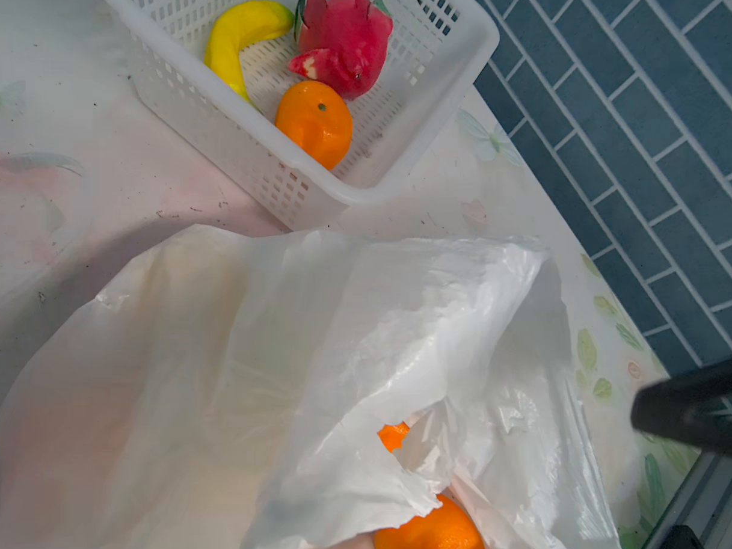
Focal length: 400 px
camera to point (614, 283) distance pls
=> 25.6 in
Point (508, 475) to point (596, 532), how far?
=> 2.1 in
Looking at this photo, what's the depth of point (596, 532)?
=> 9.1 in
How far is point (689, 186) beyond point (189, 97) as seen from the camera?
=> 10.1 in
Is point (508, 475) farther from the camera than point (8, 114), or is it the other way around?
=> point (8, 114)
